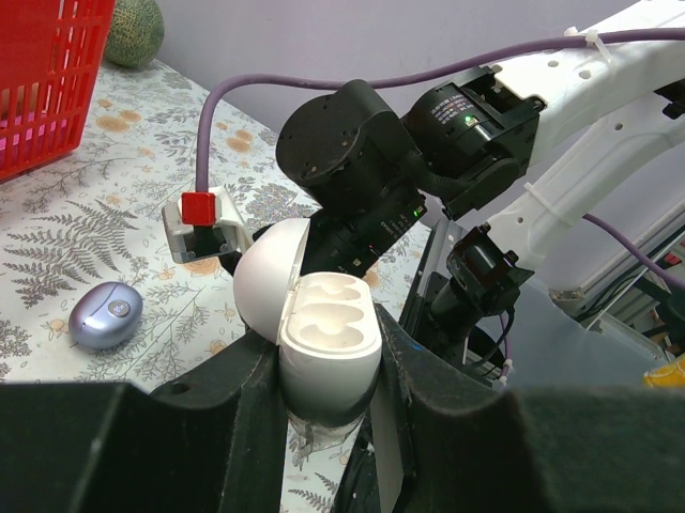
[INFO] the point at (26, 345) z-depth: 32.2 cm
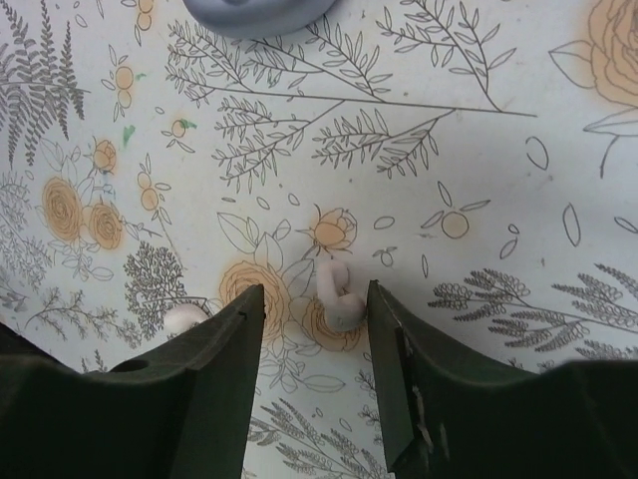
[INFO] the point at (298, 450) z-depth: 19.0 cm
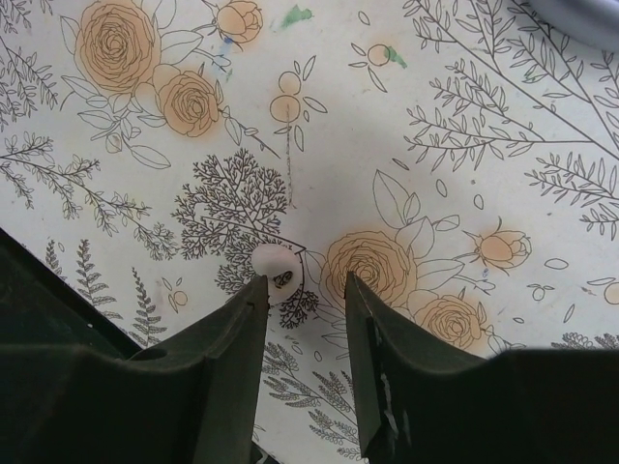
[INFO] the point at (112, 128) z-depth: 17.2 cm
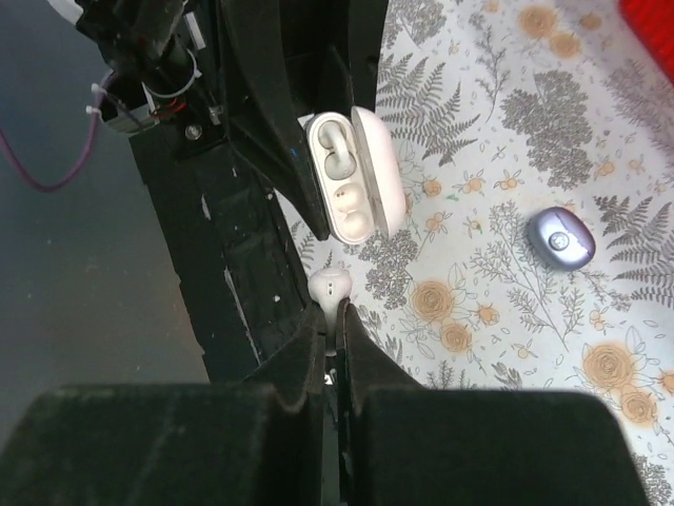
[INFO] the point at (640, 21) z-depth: 41.6 cm
